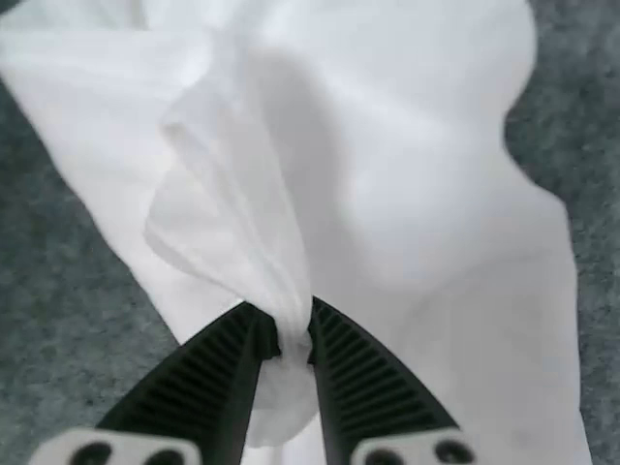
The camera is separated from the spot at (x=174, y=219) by 12.9 cm.
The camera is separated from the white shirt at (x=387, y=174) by 13.7 cm.
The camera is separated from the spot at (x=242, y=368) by 9.8 cm.
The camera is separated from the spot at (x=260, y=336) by 11.3 cm.
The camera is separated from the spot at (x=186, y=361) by 9.6 cm.
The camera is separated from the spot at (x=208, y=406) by 8.7 cm.
